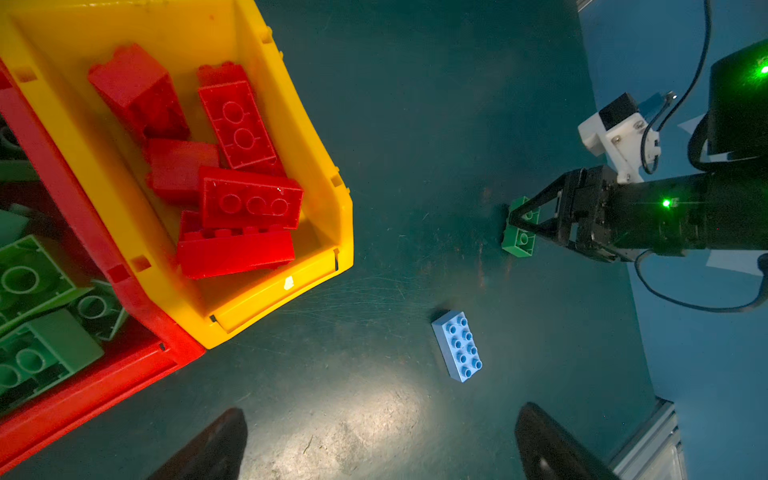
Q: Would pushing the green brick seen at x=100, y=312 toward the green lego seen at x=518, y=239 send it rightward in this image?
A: yes
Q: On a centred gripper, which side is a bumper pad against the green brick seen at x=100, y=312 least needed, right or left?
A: right
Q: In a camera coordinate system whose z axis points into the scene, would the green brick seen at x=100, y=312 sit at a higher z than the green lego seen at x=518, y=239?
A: no
